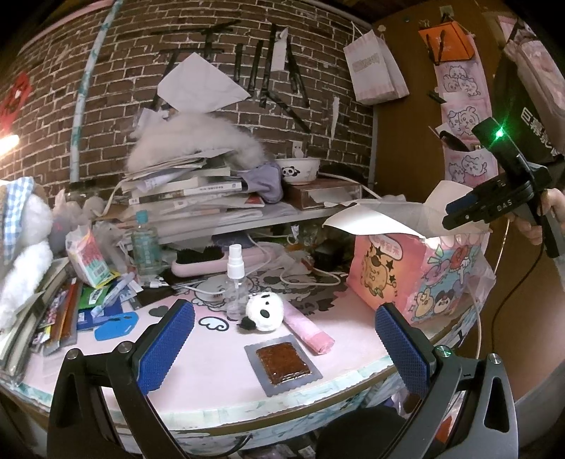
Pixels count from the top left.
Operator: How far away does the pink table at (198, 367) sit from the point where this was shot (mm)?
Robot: Around 183 millimetres.
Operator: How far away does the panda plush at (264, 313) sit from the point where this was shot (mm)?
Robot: Around 246 millimetres.
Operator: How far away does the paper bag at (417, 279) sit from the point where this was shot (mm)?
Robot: Around 210 millimetres.
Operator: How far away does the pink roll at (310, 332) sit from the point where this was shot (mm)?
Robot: Around 237 millimetres.
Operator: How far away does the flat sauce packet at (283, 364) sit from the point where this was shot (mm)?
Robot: Around 199 millimetres.
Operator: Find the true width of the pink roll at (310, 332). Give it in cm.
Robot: Around 2.6 centimetres.
